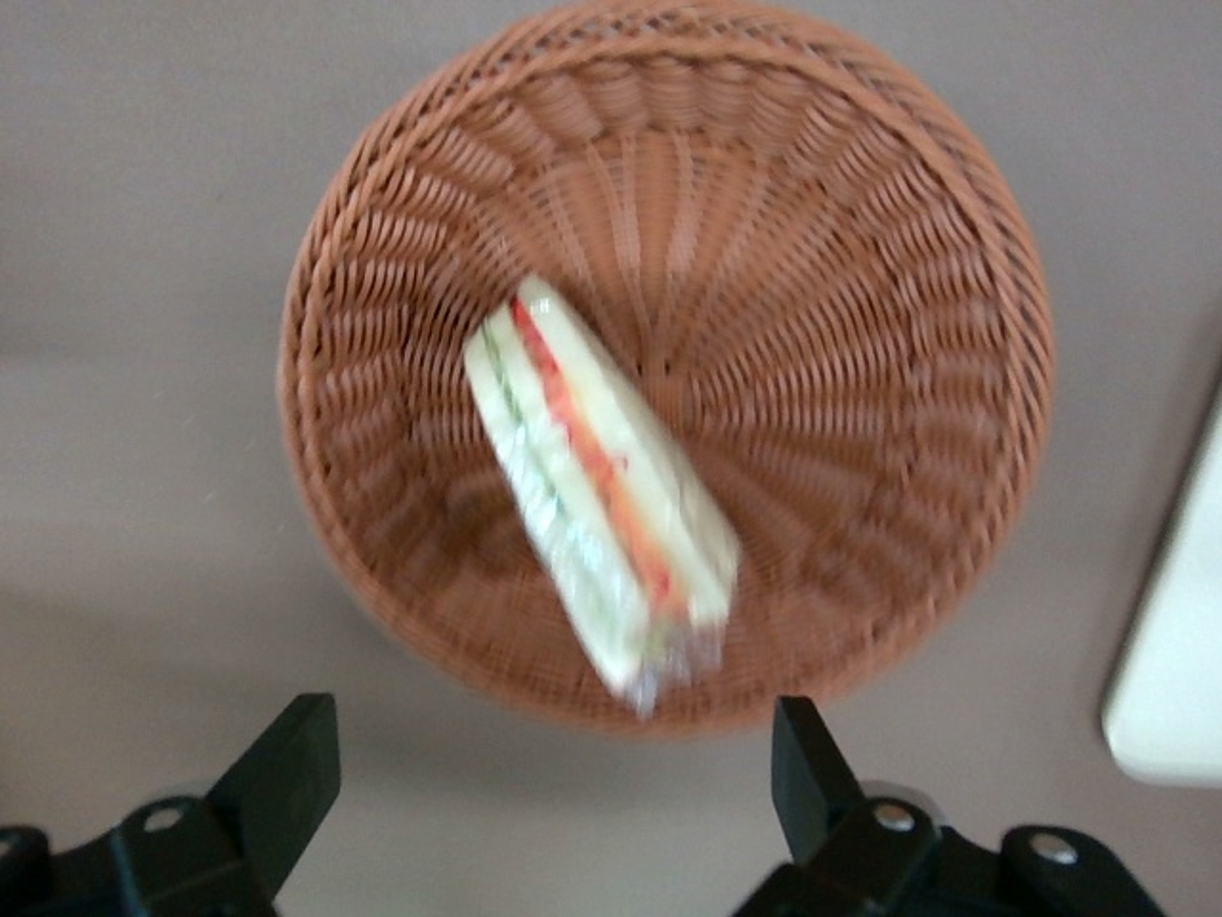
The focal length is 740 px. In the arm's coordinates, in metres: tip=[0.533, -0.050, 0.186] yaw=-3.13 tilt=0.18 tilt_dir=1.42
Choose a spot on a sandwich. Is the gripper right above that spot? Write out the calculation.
Sandwich: at (600, 497)
Going straight down, the gripper lands at: (585, 536)
Offset right in the picture: about 0.005 m
Offset up in the picture: about 0.011 m
Picture right, in the arm's axes = (cos(yaw), sin(yaw)) = (cos(-3.13), sin(-3.13)) = (-1.000, -0.012)
Picture up, in the arm's axes = (-sin(yaw), cos(yaw)) = (0.012, -1.000)
Move = offset right * picture right + offset up * picture up = 0.005 * (-1.000, -0.012) + 0.011 * (0.012, -1.000) = (-0.005, -0.011) m
New position = tip + move = (0.533, -0.050) + (-0.005, -0.011) = (0.528, -0.061) m
Length of the move = sqrt((-0.005)^2 + (-0.011)^2) = 0.012 m
Lined up (within 0.02 m)? 0.012 < 0.02, so yes
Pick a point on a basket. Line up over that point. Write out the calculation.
Basket: at (860, 230)
Going straight down, the gripper lands at: (585, 536)
Offset right in the picture: about 0.106 m
Offset up in the picture: about 0.094 m
Picture right, in the arm's axes = (cos(yaw), sin(yaw)) = (cos(-3.13), sin(-3.13)) = (-1.000, -0.012)
Picture up, in the arm's axes = (-sin(yaw), cos(yaw)) = (0.012, -1.000)
Move = offset right * picture right + offset up * picture up = 0.106 * (-1.000, -0.012) + 0.094 * (0.012, -1.000) = (-0.105, -0.095) m
New position = tip + move = (0.533, -0.050) + (-0.105, -0.095) = (0.428, -0.145) m
Length of the move = sqrt((-0.105)^2 + (-0.095)^2) = 0.142 m
Lined up before moving (within 0.02 m)? 0.142 >= 0.02, so no
